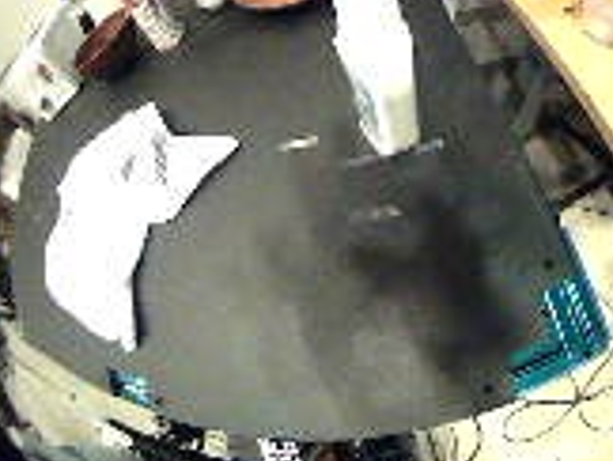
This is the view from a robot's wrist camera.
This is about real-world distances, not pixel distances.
Can you estimate how far pixel (599, 198) is from pixel (558, 47)?

38.0 in.

depth from camera for pixel (160, 96)

18.6 in.

I wonder if pixel (206, 107) is further away from the camera than pixel (361, 243).

Yes.

Is pixel (463, 13) farther from the camera than pixel (508, 360)?

Yes.

Say how far pixel (361, 243) is from pixel (160, 96).

17.0 in.

